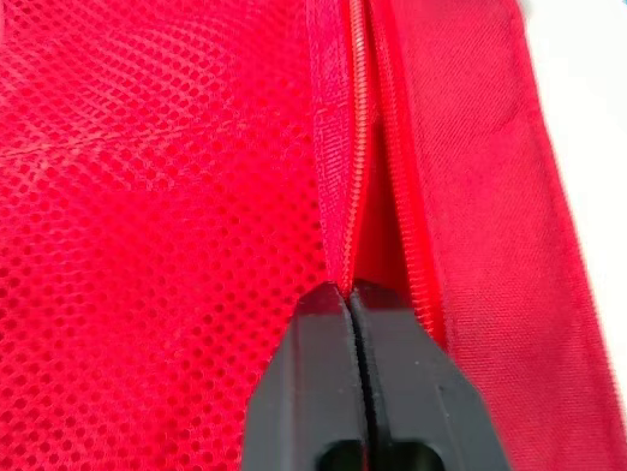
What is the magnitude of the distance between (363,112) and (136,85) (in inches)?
2.84

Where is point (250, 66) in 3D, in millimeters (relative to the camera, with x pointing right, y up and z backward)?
(-18, 48, -136)

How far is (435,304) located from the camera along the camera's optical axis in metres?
0.10

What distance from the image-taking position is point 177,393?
0.345 ft

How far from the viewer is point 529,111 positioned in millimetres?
128

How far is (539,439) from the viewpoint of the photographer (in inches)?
3.70

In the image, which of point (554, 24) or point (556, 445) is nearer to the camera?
point (556, 445)

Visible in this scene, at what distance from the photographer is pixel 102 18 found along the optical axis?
0.15m

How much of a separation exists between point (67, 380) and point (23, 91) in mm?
92

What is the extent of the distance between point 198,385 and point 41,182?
0.241 feet

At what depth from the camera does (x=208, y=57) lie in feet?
0.46

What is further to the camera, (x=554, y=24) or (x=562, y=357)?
(x=554, y=24)

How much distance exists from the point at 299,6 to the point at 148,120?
55 mm

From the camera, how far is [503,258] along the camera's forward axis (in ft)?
0.35

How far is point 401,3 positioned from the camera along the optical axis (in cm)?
13.0

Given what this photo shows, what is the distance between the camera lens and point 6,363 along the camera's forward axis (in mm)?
112

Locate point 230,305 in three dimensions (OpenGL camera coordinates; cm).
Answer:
(-2.0, -1.7, -11.1)

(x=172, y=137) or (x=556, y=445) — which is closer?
(x=556, y=445)

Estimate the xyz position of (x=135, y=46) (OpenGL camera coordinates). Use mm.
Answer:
(-55, 59, -146)

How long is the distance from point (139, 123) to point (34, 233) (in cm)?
4.1
